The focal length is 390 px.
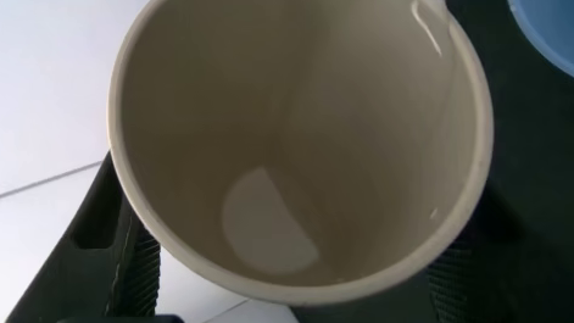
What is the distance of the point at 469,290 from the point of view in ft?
0.278

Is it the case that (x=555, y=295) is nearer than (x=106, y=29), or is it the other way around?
(x=555, y=295)

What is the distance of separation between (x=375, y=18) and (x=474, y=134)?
3.7cm

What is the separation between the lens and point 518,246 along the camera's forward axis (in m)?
0.082

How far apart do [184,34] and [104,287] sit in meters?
0.059

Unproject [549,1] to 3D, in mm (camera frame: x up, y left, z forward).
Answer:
(51, -83, 132)

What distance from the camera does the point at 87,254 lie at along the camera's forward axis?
7.4 cm

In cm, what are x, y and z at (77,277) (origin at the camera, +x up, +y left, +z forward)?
(-2.2, 3.9, 7.0)

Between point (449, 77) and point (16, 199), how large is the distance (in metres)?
0.405

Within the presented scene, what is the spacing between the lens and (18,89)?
0.302m

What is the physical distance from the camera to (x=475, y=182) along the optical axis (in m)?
0.074

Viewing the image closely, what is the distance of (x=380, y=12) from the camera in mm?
95

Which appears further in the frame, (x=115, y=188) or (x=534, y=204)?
(x=534, y=204)

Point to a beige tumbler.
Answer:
(301, 110)

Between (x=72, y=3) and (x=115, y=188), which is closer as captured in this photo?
(x=115, y=188)

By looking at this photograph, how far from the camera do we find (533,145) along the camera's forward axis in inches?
8.75

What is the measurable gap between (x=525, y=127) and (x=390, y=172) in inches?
5.79

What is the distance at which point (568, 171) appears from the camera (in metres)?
0.212
